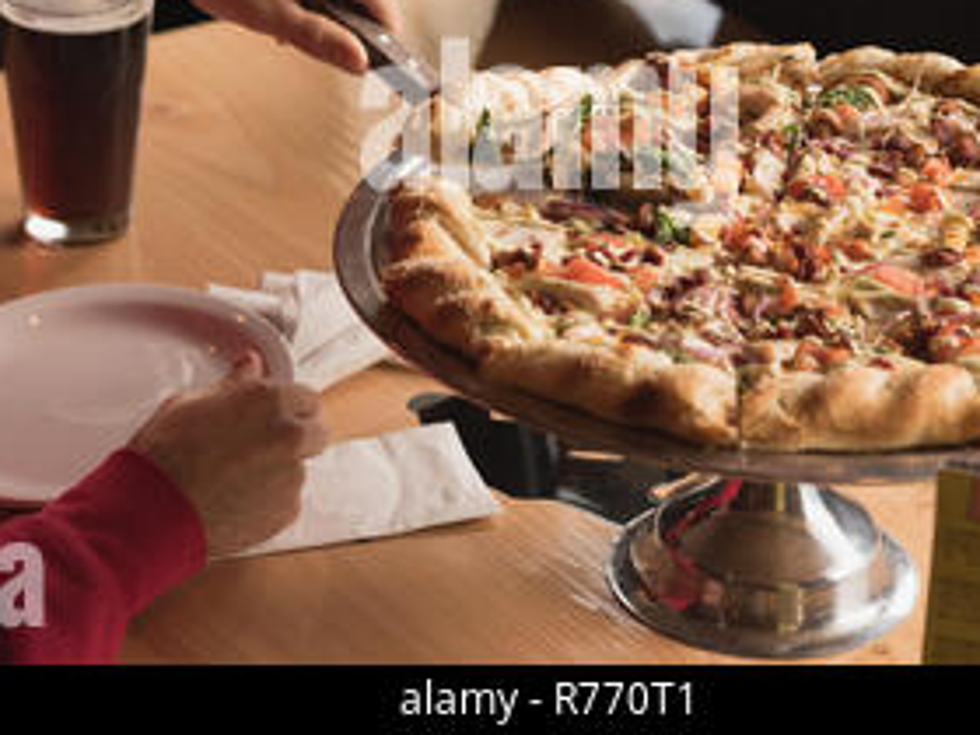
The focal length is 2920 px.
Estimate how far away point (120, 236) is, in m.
1.50
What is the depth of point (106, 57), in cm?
144.8
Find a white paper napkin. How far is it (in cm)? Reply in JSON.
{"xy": [386, 488], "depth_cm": 130.1}
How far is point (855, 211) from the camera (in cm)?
132.6
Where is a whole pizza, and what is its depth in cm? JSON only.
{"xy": [810, 246], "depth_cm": 129.2}
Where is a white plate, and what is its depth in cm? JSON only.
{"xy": [61, 383], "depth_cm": 136.3}
